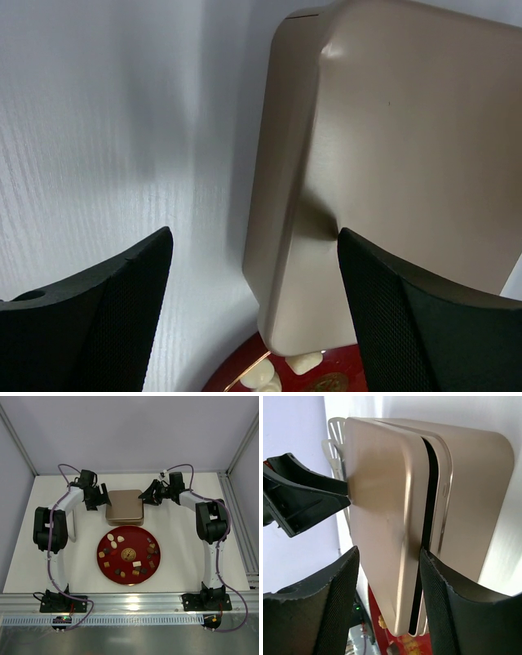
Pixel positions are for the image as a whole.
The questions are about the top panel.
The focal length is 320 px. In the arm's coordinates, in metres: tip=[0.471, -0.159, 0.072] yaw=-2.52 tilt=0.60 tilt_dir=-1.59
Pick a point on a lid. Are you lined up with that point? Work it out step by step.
Lid: pixel (392, 139)
Where the gripper would land if lowered vertically: (221, 194)
Error right in the picture ~ 0.060 m
Error up in the picture ~ 0.044 m
Picture right, in the arm's axes = (cos(yaw), sin(yaw)) = (cos(-2.52), sin(-2.52)) = (-0.813, -0.582)
Picture up, in the arm's axes = (-sin(yaw), cos(yaw)) = (0.582, -0.813)
Move = error right * picture right + error up * picture up = 0.060 * (-0.813, -0.582) + 0.044 * (0.582, -0.813) = (-0.023, -0.071) m
New position = tip + move = (0.471, -0.159) + (-0.023, -0.071) = (0.448, -0.230) m
Distance to move = sqrt((-0.023)**2 + (-0.071)**2) = 0.075 m
Lined up (within 0.02 m)? 0.075 >= 0.02, so no
